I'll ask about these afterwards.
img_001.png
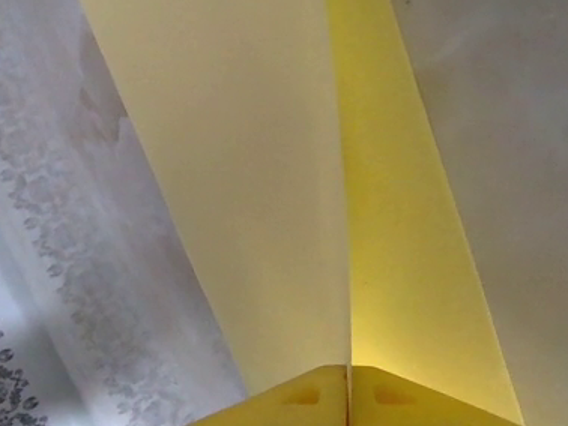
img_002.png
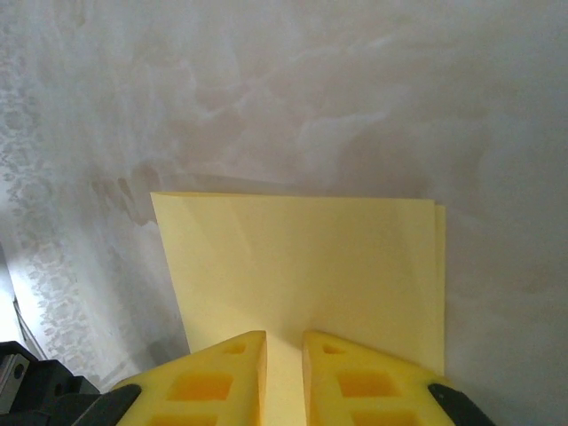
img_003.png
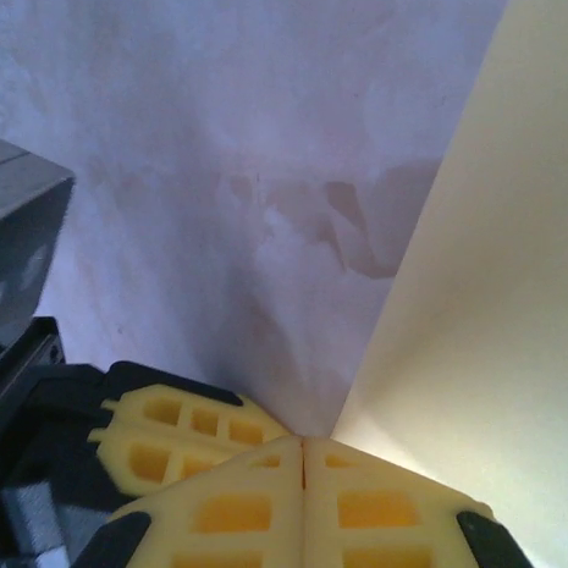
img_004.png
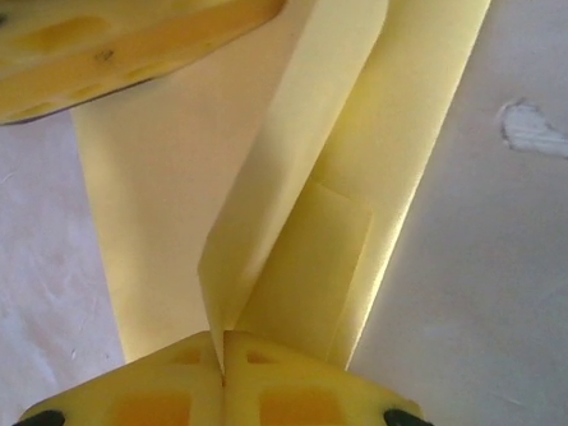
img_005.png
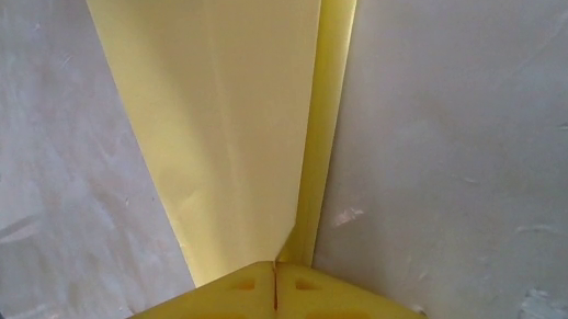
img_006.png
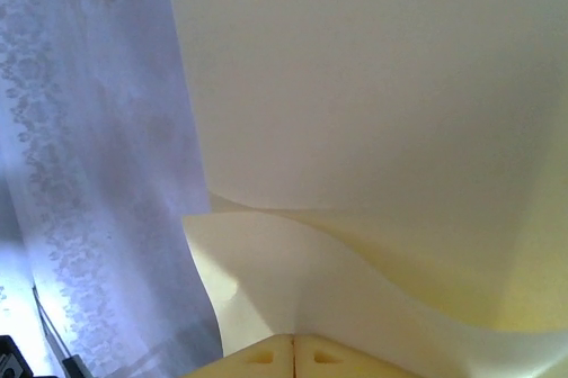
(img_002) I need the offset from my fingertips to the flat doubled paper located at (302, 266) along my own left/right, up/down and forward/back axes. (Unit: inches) right by 0.2, up by 0.9 and forward by 0.2
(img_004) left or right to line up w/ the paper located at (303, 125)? right
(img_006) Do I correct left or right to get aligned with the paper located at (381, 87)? right
